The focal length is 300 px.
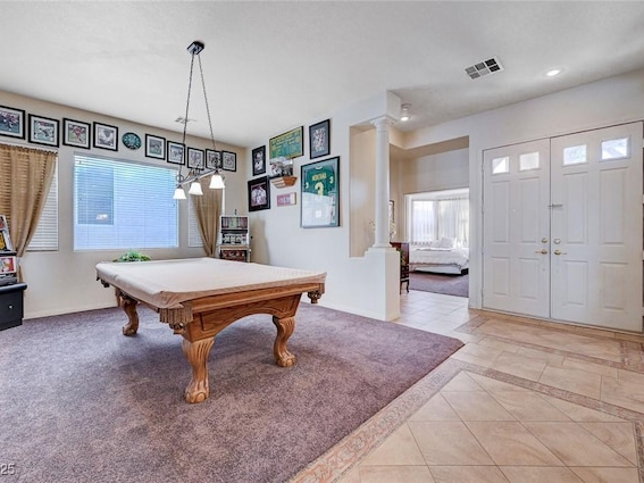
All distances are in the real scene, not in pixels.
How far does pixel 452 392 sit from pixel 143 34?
150 inches

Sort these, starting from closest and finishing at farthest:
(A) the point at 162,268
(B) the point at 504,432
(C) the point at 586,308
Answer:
(B) the point at 504,432 < (A) the point at 162,268 < (C) the point at 586,308

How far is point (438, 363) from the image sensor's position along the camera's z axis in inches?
100

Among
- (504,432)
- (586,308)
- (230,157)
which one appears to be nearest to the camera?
(504,432)

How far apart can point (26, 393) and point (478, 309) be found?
486 cm

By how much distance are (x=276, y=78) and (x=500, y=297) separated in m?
4.03

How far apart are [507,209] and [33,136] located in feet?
20.7

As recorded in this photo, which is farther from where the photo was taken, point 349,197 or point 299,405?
point 349,197

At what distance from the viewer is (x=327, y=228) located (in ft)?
14.8

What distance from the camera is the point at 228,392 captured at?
202 cm

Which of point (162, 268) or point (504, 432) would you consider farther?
point (162, 268)

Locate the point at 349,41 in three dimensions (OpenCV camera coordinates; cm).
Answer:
(24, -181, 271)

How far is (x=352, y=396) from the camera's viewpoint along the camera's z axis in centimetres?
200

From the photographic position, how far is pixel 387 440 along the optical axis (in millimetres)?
1590

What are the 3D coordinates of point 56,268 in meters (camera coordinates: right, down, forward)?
(-3.60, 0.37, 3.94)

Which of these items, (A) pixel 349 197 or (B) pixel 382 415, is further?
(A) pixel 349 197

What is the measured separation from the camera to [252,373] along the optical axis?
2.30m

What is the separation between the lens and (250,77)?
3341 mm

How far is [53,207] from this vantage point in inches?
156

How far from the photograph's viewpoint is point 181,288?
5.81ft

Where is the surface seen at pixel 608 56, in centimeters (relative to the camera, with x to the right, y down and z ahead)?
(276, -179, 296)

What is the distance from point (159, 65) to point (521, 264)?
4885 mm

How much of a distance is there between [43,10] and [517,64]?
425cm
